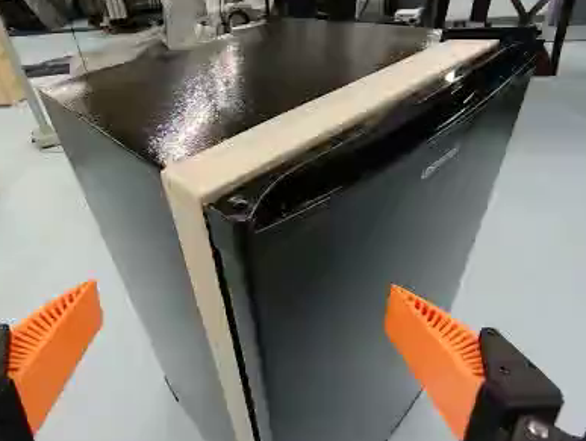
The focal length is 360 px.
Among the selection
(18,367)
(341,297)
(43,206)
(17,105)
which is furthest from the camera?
(17,105)

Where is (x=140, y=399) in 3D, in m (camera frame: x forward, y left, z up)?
(0.895, 0.392, -0.460)

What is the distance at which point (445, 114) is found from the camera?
34.1 centimetres

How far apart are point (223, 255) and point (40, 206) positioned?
1.801 metres

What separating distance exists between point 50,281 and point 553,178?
207.7 centimetres

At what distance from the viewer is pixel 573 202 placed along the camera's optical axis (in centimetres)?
153.4

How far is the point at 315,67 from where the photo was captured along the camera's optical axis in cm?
41.1

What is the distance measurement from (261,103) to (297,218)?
14.4 cm

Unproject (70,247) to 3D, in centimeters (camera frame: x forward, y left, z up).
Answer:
(136.1, 89.7, -11.2)

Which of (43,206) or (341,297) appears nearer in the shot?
(341,297)

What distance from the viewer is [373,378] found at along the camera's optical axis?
52.8cm

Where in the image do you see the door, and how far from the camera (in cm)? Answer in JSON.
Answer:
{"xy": [370, 273], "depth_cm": 35.8}

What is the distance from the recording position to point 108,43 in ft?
14.613

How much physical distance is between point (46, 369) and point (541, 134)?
2377 millimetres

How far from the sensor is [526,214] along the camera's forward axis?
4.843 feet

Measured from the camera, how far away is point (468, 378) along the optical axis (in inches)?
5.02

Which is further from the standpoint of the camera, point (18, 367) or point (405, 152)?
point (405, 152)

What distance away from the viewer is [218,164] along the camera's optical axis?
24.4 cm

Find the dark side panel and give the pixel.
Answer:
(129,214)
